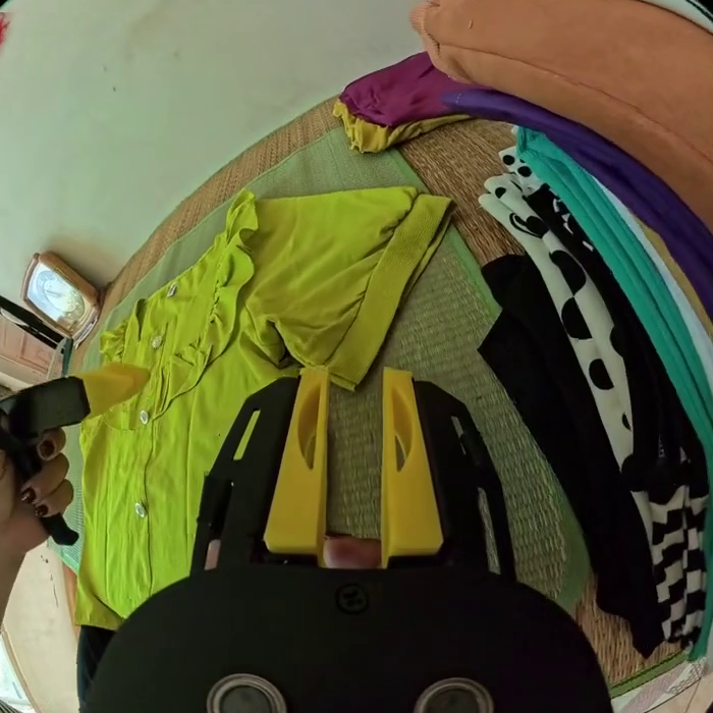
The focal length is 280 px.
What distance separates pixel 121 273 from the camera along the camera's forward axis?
707 millimetres

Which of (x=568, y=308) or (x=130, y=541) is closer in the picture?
(x=568, y=308)

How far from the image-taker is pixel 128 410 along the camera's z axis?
0.337 metres

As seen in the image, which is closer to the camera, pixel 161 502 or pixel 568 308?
pixel 568 308

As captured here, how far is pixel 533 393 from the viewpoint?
125mm

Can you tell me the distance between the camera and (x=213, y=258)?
374mm

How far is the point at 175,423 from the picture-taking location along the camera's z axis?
267 millimetres

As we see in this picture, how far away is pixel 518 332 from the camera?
0.139 metres

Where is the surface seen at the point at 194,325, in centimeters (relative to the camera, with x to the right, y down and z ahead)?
(-20.0, -4.1, 31.9)

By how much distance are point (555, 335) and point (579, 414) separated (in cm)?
4.2

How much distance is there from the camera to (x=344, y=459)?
0.166 m

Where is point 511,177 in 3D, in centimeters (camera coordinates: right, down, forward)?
(11.0, -12.9, 16.5)

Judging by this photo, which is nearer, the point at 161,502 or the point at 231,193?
the point at 161,502

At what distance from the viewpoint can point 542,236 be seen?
0.445 ft

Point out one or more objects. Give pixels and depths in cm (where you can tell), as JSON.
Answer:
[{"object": "green woven mat", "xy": [432, 361], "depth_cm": 16.7}, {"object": "clock", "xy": [55, 288]}]

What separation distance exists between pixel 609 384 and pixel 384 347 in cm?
13.1

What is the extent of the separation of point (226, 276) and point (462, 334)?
26.6 cm

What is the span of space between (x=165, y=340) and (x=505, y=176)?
433mm
